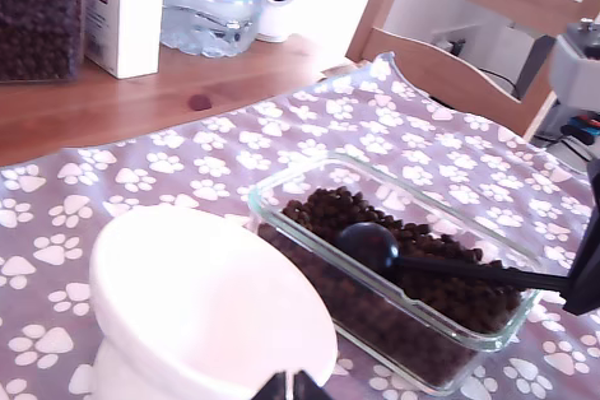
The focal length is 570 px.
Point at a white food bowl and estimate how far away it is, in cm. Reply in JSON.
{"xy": [205, 314], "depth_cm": 31.7}
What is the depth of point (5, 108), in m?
0.526
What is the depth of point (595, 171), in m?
0.329
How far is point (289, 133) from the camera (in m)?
0.598
